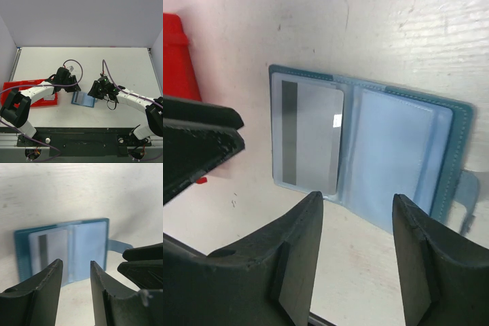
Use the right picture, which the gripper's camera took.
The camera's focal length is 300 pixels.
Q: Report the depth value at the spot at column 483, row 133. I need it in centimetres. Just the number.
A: 16.2
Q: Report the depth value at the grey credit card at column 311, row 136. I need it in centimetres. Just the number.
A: 24.8
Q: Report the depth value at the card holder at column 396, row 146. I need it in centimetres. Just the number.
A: 19.8
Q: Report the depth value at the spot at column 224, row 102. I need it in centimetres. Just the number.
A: 31.2
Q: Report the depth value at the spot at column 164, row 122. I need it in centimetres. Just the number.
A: 15.1
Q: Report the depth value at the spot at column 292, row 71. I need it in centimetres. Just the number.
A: 24.1
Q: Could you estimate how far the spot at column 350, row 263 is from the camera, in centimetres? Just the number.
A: 26.6
